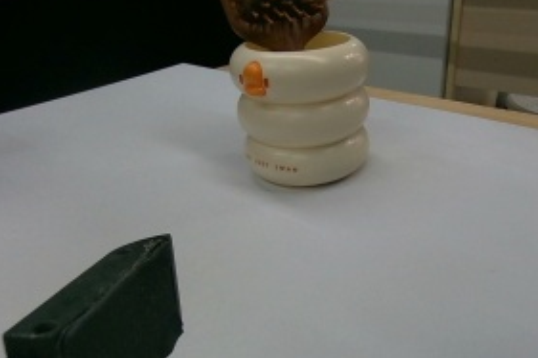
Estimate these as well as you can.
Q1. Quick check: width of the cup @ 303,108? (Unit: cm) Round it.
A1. 10 centimetres

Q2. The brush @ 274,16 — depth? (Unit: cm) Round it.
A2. 29 centimetres

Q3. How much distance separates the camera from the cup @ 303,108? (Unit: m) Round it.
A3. 0.29 metres

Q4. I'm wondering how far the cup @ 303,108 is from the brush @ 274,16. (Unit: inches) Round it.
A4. 3 inches

